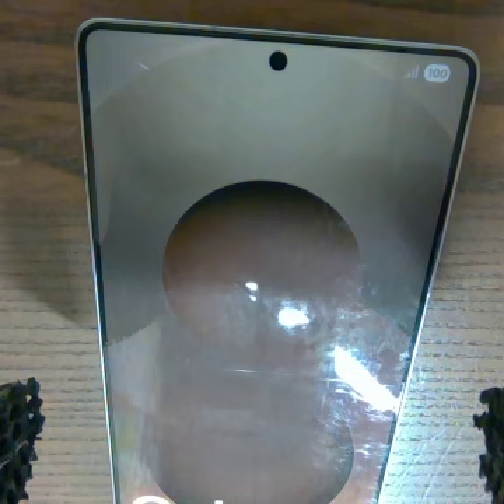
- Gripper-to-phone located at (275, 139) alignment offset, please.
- Right by 0.2 cm, up by 5.1 cm
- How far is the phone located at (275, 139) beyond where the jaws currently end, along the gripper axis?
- About 2.9 cm
